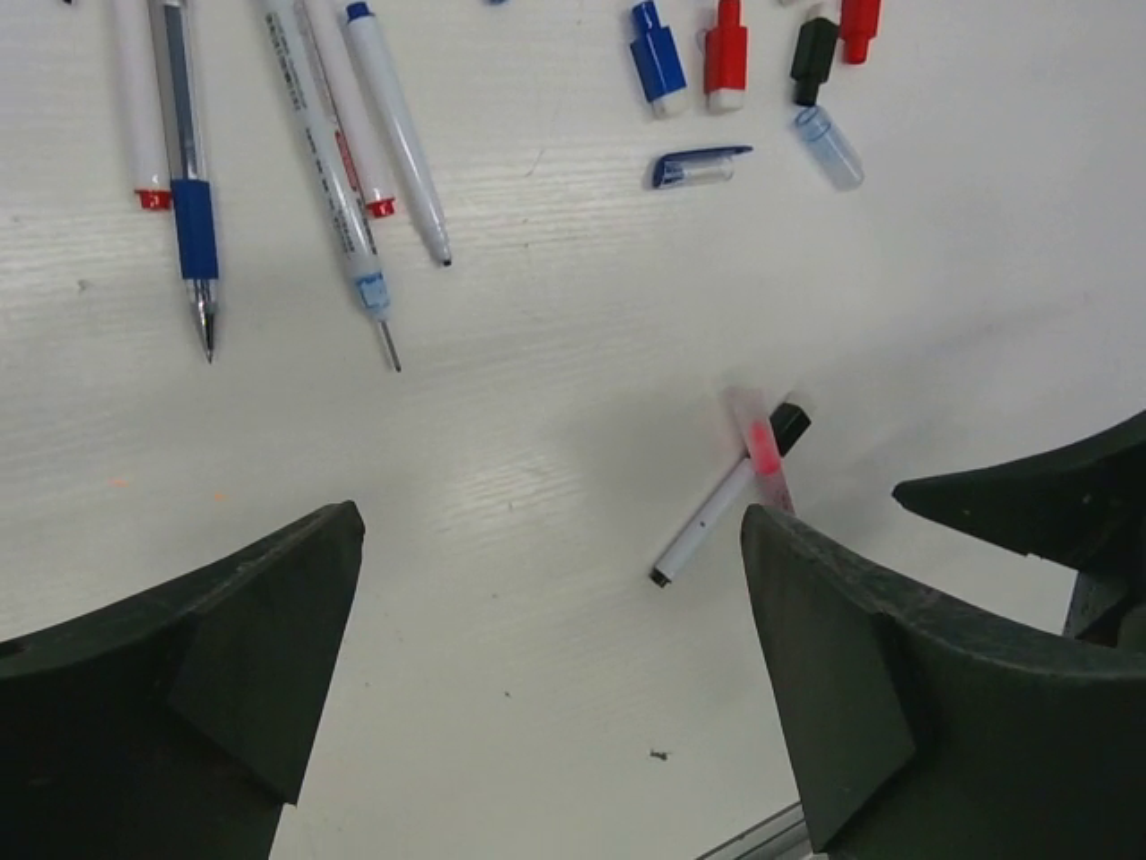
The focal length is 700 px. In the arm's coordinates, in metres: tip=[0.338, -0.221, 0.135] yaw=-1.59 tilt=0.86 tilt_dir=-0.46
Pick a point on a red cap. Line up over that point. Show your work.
Red cap: at (726, 43)
Going straight down, the gripper lands at: (418, 445)
Gap right in the image ≈ 0.120 m
Gap up in the image ≈ 0.151 m
Image right, in the arm's axes = (cos(yaw), sin(yaw)) = (cos(-1.59), sin(-1.59)) = (-0.019, -1.000)
Image up, in the arm's axes = (-sin(yaw), cos(yaw)) = (1.000, -0.019)
Move = gap right × image right + gap up × image up = 0.120 × (-0.019, -1.000) + 0.151 × (1.000, -0.019) = (0.149, -0.123) m
New position = tip + move = (0.338, -0.221) + (0.149, -0.123) = (0.487, -0.344) m
Distance to move = √(0.149² + (-0.123)²) = 0.193 m
Already lined up (within 0.02 m)? 0.193 ≥ 0.02, so no
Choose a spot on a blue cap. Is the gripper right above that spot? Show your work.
Blue cap: at (654, 49)
Going straight down, the gripper lands at: (418, 445)
Gap right in the image ≈ 0.089 m
Gap up in the image ≈ 0.145 m
Image right, in the arm's axes = (cos(yaw), sin(yaw)) = (cos(-1.59), sin(-1.59)) = (-0.019, -1.000)
Image up, in the arm's axes = (-sin(yaw), cos(yaw)) = (1.000, -0.019)
Move = gap right × image right + gap up × image up = 0.089 × (-0.019, -1.000) + 0.145 × (1.000, -0.019) = (0.143, -0.092) m
New position = tip + move = (0.338, -0.221) + (0.143, -0.092) = (0.481, -0.313) m
Distance to move = √(0.143² + (-0.092)²) = 0.170 m
Lined up (within 0.02 m)? 0.170 ≥ 0.02, so no
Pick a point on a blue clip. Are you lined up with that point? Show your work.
Blue clip: at (693, 165)
Going straight down, the gripper lands at: (418, 445)
Gap right in the image ≈ 0.113 m
Gap up in the image ≈ 0.107 m
Image right, in the arm's axes = (cos(yaw), sin(yaw)) = (cos(-1.59), sin(-1.59)) = (-0.019, -1.000)
Image up, in the arm's axes = (-sin(yaw), cos(yaw)) = (1.000, -0.019)
Move = gap right × image right + gap up × image up = 0.113 × (-0.019, -1.000) + 0.107 × (1.000, -0.019) = (0.105, -0.115) m
New position = tip + move = (0.338, -0.221) + (0.105, -0.115) = (0.443, -0.336) m
Distance to move = √(0.105² + (-0.115)²) = 0.156 m
Lined up (within 0.02 m)? 0.156 ≥ 0.02, so no
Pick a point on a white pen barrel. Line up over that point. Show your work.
White pen barrel: at (140, 43)
Going straight down, the gripper lands at: (418, 445)
Gap right in the image ≈ -0.077 m
Gap up in the image ≈ 0.123 m
Image right, in the arm's axes = (cos(yaw), sin(yaw)) = (cos(-1.59), sin(-1.59)) = (-0.019, -1.000)
Image up, in the arm's axes = (-sin(yaw), cos(yaw)) = (1.000, -0.019)
Move = gap right × image right + gap up × image up = -0.077 × (-0.019, -1.000) + 0.123 × (1.000, -0.019) = (0.124, 0.075) m
New position = tip + move = (0.338, -0.221) + (0.124, 0.075) = (0.462, -0.146) m
Distance to move = √(0.124² + 0.075²) = 0.145 m
Already lined up (within 0.02 m)? 0.145 ≥ 0.02, so no
